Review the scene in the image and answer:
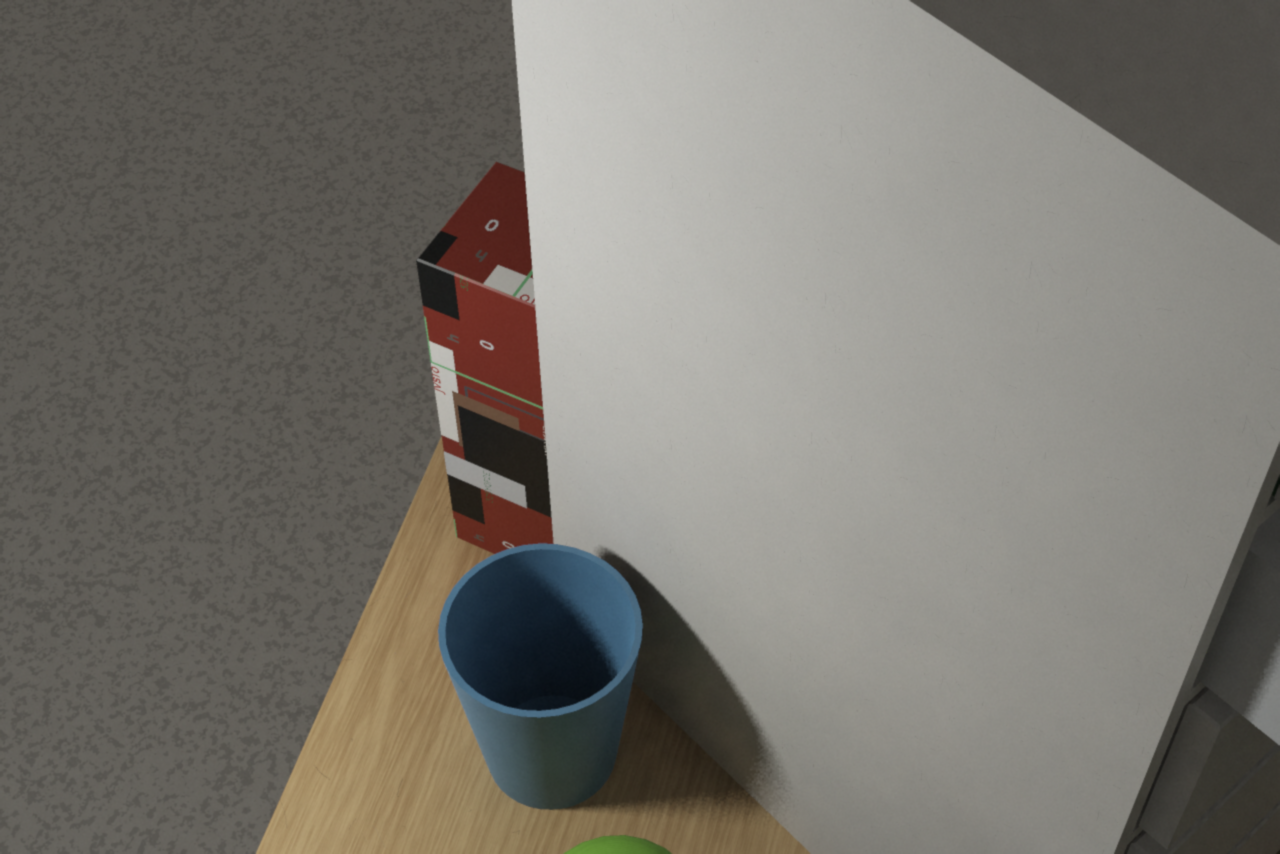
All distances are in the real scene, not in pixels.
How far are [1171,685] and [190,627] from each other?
59.61 inches

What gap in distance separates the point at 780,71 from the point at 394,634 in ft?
1.522

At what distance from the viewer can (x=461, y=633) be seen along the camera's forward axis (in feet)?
2.794

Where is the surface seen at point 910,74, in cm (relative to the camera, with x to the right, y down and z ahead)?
(7.1, -9.3, 51.9)

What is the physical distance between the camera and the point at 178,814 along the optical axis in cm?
183.9

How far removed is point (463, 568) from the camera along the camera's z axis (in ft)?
3.195

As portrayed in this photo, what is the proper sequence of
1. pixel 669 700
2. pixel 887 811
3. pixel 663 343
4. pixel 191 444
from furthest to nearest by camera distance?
pixel 191 444 → pixel 669 700 → pixel 887 811 → pixel 663 343

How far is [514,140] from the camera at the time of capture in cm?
238.8

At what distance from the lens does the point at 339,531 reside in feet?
6.677

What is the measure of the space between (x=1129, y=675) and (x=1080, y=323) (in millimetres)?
131

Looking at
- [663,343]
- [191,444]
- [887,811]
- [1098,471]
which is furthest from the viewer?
[191,444]

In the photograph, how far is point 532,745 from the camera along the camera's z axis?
32.58 inches

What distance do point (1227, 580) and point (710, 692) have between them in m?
0.360

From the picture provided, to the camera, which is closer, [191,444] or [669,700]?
[669,700]

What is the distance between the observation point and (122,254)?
2.278m

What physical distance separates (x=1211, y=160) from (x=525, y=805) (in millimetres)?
522

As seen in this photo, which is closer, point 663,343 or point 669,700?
point 663,343

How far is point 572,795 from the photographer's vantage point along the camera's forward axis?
34.74 inches

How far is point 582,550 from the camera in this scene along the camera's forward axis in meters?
0.851

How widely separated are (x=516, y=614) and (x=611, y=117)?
295 mm

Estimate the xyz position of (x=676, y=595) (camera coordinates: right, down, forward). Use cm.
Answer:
(1.5, 7.1, 83.5)

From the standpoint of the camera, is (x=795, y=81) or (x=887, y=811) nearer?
(x=795, y=81)

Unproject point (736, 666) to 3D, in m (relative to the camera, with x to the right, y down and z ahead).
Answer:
(0.040, 0.100, 0.827)
